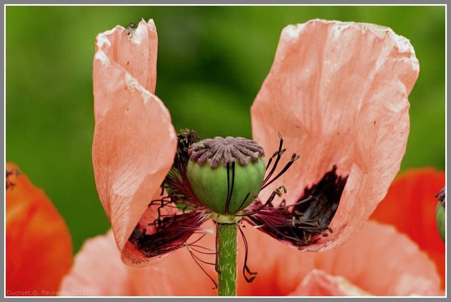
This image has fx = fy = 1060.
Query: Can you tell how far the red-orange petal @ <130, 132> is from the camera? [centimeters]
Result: 29.9
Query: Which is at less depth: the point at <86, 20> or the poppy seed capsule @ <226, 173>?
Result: poppy seed capsule @ <226, 173>
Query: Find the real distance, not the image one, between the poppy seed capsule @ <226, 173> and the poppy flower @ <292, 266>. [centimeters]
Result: 8.3
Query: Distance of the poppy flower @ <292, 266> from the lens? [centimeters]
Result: 37.9
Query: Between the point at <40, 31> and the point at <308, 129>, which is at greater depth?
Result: point at <40, 31>
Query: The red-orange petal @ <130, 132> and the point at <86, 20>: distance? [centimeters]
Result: 21.8
